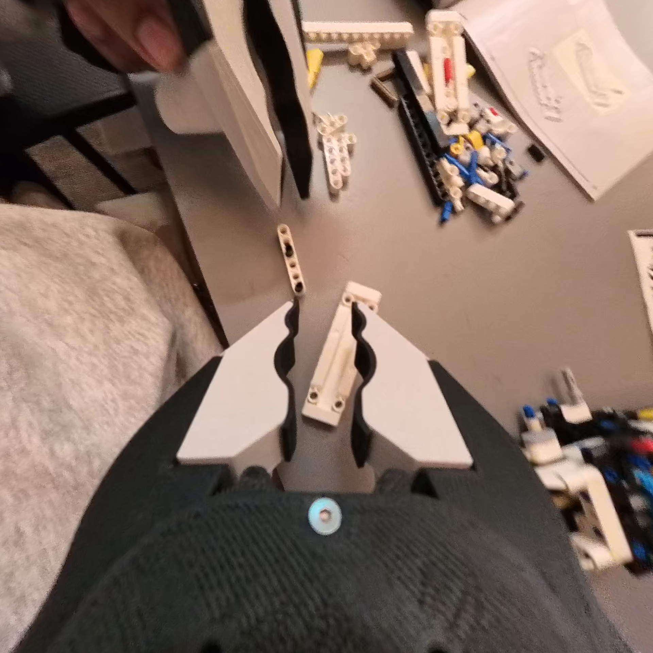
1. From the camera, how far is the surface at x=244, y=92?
0.113 m
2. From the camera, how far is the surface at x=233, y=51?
0.108 m
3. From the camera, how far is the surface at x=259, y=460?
0.067 m
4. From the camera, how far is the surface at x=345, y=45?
0.210 m
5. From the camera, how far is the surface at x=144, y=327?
0.147 m
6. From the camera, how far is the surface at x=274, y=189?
0.140 m
